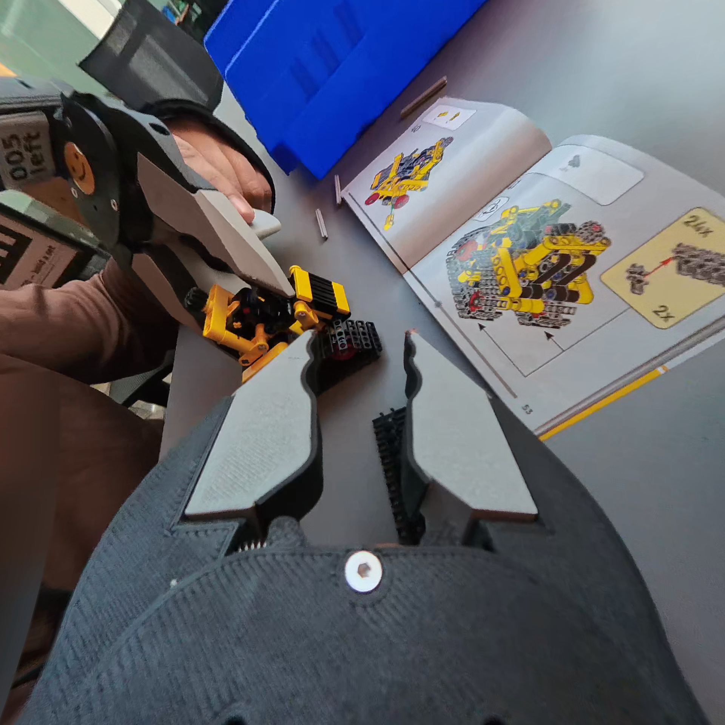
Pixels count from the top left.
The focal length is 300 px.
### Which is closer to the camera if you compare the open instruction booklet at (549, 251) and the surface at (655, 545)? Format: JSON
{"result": "surface at (655, 545)"}

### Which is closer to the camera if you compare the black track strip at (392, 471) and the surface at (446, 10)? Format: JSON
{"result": "black track strip at (392, 471)"}

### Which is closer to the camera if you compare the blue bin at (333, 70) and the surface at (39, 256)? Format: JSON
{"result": "blue bin at (333, 70)"}

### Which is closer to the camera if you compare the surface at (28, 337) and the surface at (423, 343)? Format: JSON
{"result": "surface at (423, 343)"}

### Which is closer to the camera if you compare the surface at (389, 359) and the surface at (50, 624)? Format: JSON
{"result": "surface at (389, 359)"}

